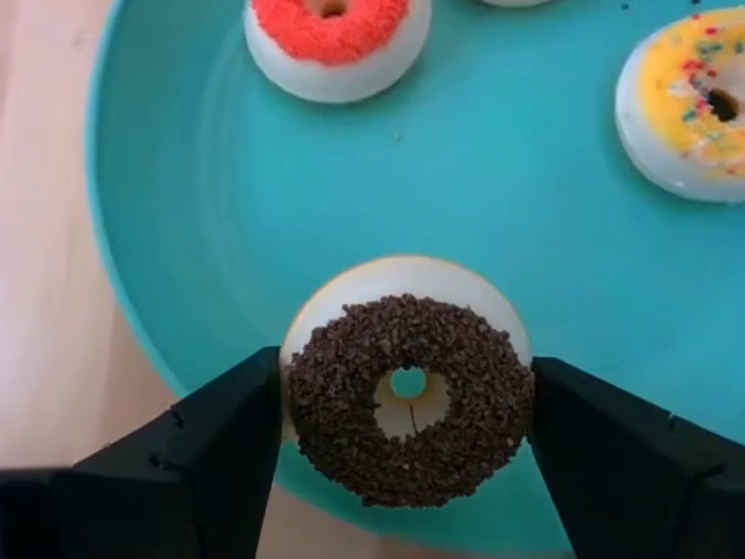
Question: From fingertips to the teal plate at pixel x=187, y=202, what's the distance?
Answer: 0.074 m

Question: What is the forward (approach-axis) distance from the jaw tips to the red donut at pixel x=326, y=38?
Answer: 0.039 m

Question: How far apart are the fingertips and the dark brown sprinkled donut at pixel x=408, y=399?
Answer: 0.015 m

Question: What move do the gripper fingers need, in their own frame, to reach the yellow donut at pixel x=731, y=101?
Answer: right: 0.083 m, up: 0.056 m and forward: 0.038 m

Question: Is the target, the red donut at pixel x=326, y=38, left or right of where the fingers are?
Answer: left

